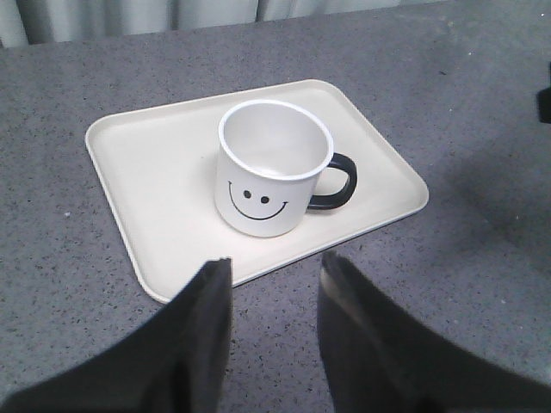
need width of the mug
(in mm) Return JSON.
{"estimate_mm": 118}
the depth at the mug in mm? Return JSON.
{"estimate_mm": 388}
